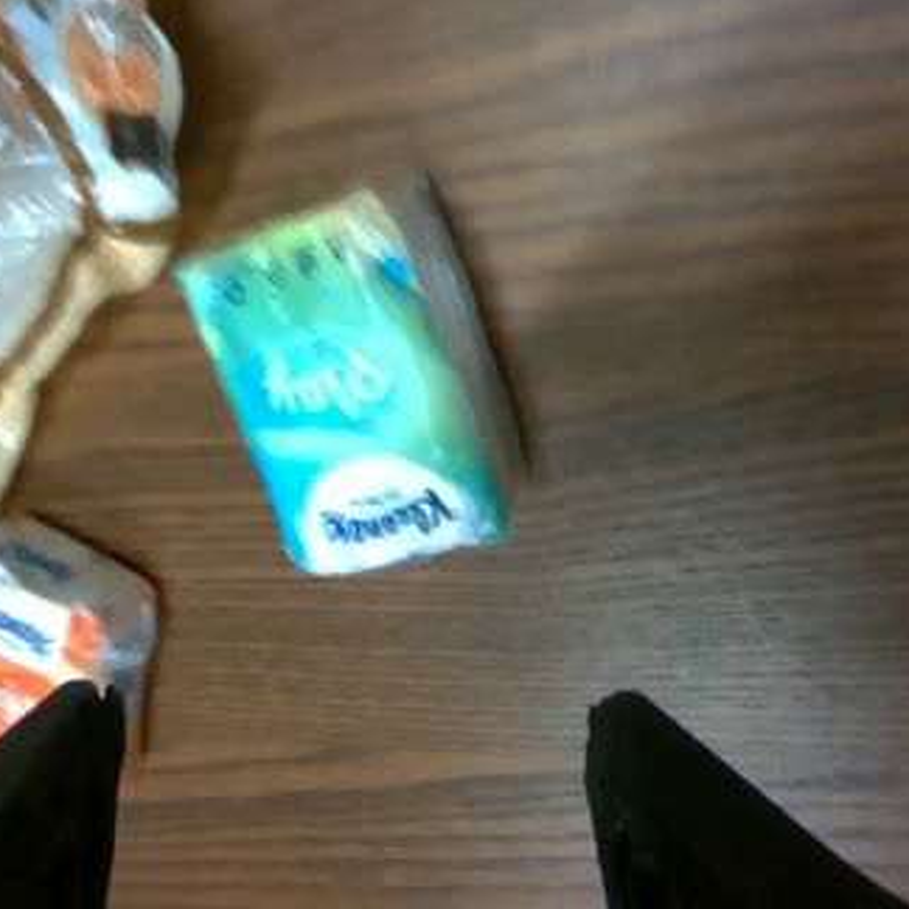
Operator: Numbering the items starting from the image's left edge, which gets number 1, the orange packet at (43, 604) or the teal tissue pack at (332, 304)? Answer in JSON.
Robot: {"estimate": "the orange packet"}
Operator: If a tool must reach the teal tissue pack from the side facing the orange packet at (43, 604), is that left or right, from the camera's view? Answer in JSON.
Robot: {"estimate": "left"}
